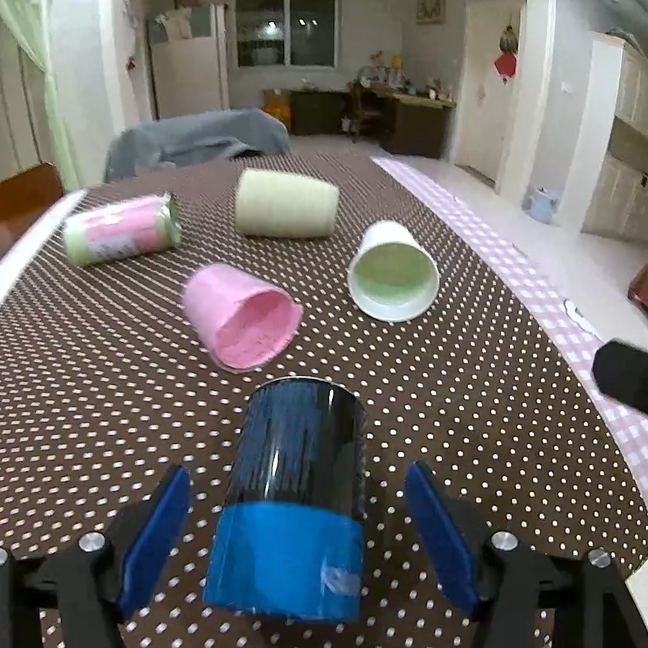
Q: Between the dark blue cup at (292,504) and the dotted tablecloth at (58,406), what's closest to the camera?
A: That's the dark blue cup.
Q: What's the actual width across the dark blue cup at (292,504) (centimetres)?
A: It's about 5.3 cm across.
